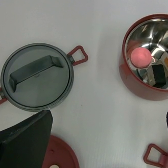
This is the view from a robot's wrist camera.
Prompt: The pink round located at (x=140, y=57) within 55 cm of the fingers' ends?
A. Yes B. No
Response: A

